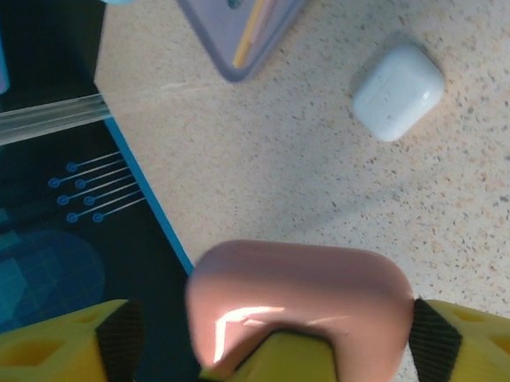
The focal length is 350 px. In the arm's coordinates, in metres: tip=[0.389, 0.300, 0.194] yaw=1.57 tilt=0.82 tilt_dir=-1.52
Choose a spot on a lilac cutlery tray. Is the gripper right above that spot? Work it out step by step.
Lilac cutlery tray: at (242, 17)
Where the gripper would land: (274, 318)
Gap right in the picture ≈ -0.221 m
Gap up in the picture ≈ 0.064 m
Picture right, in the arm's axes = (cos(yaw), sin(yaw)) = (cos(1.57), sin(1.57)) = (0.001, 1.000)
Picture up, in the arm's axes = (-sin(yaw), cos(yaw)) = (-1.000, 0.001)
Move = gap right * picture right + gap up * picture up = -0.221 * (0.001, 1.000) + 0.064 * (-1.000, 0.001) = (-0.064, -0.221) m
Target = tip + move = (0.389, 0.300) + (-0.064, -0.221) = (0.325, 0.079) m
Distance to move = sqrt((-0.064)^2 + (-0.221)^2) = 0.230 m
Lined up (within 0.02 m)? 0.230 >= 0.02, so no
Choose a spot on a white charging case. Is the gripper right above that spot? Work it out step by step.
White charging case: at (399, 91)
Where the gripper would land: (274, 318)
Gap right in the picture ≈ -0.057 m, after correcting for the viewing angle (in raw pixels, the point is right of the landing spot)
Gap up in the picture ≈ 0.026 m
Picture right, in the arm's axes = (cos(yaw), sin(yaw)) = (cos(1.57), sin(1.57)) = (0.001, 1.000)
Picture up, in the arm's axes = (-sin(yaw), cos(yaw)) = (-1.000, 0.001)
Move = gap right * picture right + gap up * picture up = -0.057 * (0.001, 1.000) + 0.026 * (-1.000, 0.001) = (-0.026, -0.057) m
Target = tip + move = (0.389, 0.300) + (-0.026, -0.057) = (0.363, 0.243) m
Distance to move = sqrt((-0.026)^2 + (-0.057)^2) = 0.063 m
Lined up (within 0.02 m)? 0.063 >= 0.02, so no
